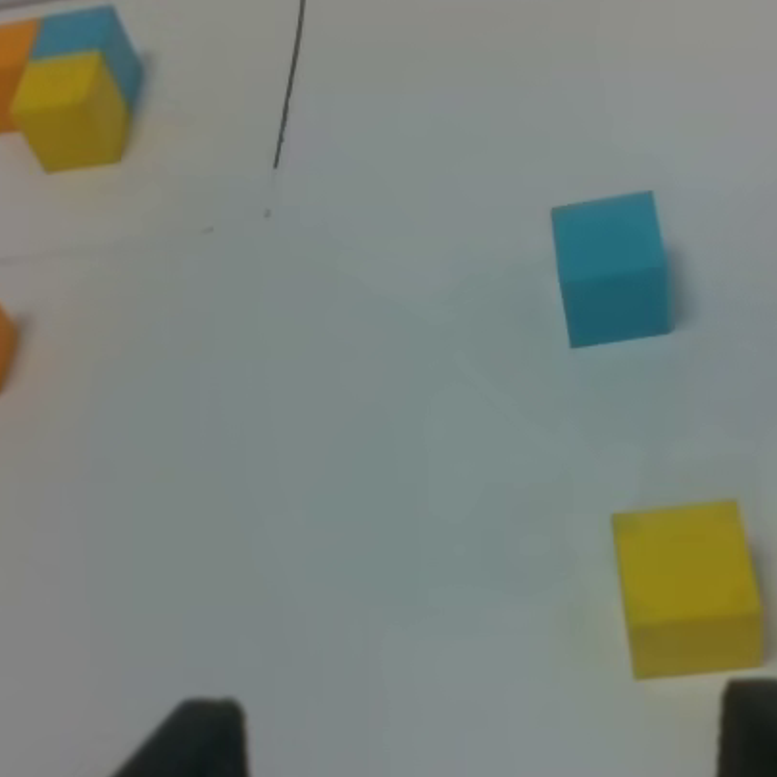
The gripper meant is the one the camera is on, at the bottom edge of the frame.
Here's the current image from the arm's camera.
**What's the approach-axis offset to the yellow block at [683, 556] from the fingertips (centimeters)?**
22.3 centimeters

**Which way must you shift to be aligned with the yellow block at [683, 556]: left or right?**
right

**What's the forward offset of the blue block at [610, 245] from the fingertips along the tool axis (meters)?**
0.336 meters

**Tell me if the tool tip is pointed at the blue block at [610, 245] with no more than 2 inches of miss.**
no

